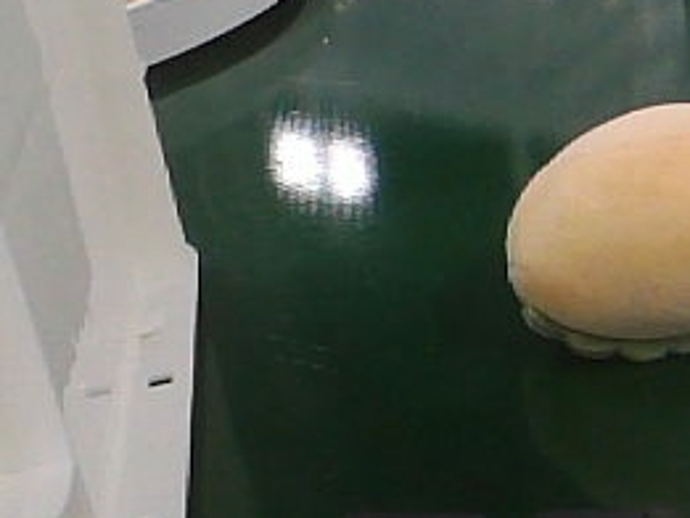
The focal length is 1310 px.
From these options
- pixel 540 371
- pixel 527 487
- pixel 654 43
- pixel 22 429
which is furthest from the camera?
pixel 654 43

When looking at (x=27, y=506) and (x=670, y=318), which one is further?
(x=670, y=318)

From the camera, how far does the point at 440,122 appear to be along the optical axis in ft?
1.91

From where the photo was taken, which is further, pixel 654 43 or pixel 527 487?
pixel 654 43

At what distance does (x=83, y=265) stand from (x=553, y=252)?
0.518 ft

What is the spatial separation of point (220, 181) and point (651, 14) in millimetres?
253

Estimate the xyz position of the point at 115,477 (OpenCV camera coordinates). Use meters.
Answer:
(-0.062, 0.060, 0.372)

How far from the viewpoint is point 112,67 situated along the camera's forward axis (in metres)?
0.46

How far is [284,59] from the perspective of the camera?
0.70 meters

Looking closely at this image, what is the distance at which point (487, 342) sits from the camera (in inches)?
16.12

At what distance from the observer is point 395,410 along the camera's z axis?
38.5 centimetres

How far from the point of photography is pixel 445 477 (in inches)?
13.97

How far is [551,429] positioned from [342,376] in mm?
73

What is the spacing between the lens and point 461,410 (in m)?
0.38

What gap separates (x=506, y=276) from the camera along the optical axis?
444 mm

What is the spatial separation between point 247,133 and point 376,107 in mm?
61

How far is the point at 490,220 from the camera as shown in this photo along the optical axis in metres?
0.49

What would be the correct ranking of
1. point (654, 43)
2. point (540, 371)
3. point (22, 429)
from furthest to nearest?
point (654, 43)
point (540, 371)
point (22, 429)

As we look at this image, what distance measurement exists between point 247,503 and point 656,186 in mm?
147

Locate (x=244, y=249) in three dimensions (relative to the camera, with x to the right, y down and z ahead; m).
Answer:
(-0.037, -0.003, 0.497)

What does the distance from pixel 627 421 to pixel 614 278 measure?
0.04 meters

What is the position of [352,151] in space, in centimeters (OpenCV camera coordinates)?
(0.4, -4.6, 57.3)
